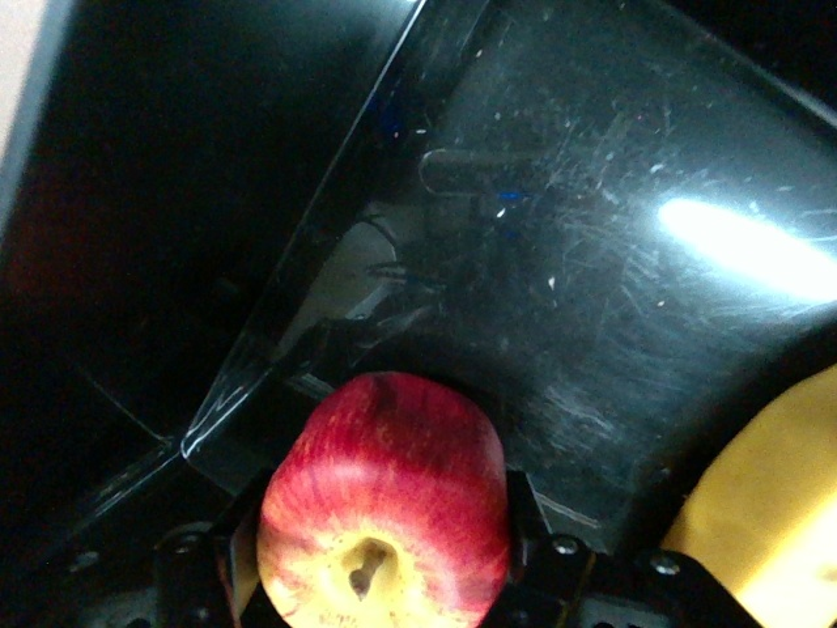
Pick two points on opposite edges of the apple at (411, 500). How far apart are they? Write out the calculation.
Actual size: about 6.3 cm
Edges: (263, 500), (506, 500)
Size in pixels = 506 - 263 = 243 px
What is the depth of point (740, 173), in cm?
14.0
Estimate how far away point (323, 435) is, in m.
0.131
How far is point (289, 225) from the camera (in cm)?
16.0
